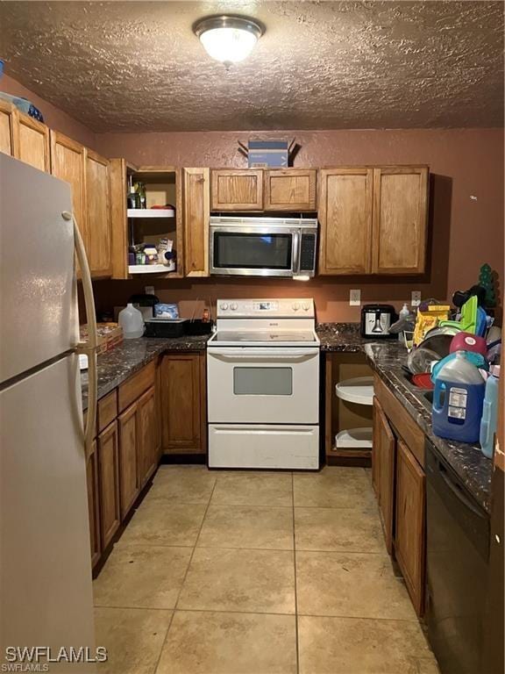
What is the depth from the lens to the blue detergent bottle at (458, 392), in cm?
160.6
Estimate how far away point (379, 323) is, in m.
3.828
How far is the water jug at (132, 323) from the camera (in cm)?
386.7
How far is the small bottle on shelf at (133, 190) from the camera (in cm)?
383.4
